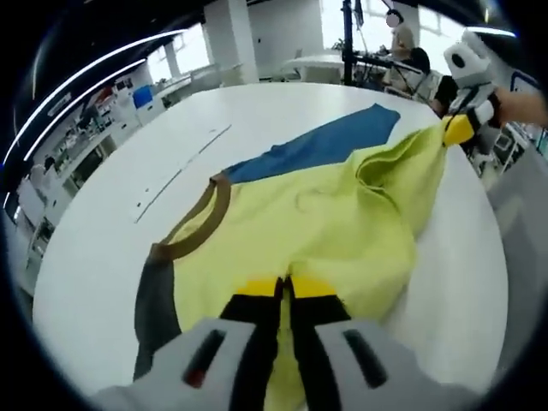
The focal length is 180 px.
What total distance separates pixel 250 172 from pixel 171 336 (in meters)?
0.223

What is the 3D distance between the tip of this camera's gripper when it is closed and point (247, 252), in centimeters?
5.4

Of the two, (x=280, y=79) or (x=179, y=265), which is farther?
(x=280, y=79)

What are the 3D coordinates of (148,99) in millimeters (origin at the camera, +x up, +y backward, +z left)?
(1312, -1566, 1725)

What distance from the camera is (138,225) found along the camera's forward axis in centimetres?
21.1

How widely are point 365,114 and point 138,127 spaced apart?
2.251 m

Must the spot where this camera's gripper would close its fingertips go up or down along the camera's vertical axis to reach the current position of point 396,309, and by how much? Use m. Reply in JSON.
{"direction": "down", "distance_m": 0.044}

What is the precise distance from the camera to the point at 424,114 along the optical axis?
15.51 inches

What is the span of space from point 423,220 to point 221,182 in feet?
0.832

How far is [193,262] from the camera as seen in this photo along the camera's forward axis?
0.539 feet

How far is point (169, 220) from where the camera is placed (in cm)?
21.2

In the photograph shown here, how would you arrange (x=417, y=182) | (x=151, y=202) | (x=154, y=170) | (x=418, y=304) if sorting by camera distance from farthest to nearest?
(x=154, y=170), (x=151, y=202), (x=417, y=182), (x=418, y=304)

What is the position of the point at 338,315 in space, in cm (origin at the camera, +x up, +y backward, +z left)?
(-5.1, -6.7, -2.5)

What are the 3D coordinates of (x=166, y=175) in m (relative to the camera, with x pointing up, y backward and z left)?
(0.047, -0.284, 0.215)

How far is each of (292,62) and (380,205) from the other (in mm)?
2277

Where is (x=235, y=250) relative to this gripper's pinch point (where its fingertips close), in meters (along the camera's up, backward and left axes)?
(0.002, -0.047, 0.044)

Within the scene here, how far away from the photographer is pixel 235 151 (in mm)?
302

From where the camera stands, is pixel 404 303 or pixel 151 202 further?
pixel 151 202

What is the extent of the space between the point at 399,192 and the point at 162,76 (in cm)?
673.7

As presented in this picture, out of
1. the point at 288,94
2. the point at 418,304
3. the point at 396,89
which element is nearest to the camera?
the point at 418,304

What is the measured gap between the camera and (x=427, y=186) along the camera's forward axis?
0.469 ft

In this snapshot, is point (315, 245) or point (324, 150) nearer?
point (315, 245)

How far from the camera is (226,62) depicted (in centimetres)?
311.0

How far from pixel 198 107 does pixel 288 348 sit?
0.749 m

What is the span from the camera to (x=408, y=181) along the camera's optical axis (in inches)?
5.88

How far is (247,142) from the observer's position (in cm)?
31.8

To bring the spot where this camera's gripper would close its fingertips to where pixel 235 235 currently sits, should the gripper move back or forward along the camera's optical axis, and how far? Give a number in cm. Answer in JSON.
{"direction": "forward", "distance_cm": 5.8}
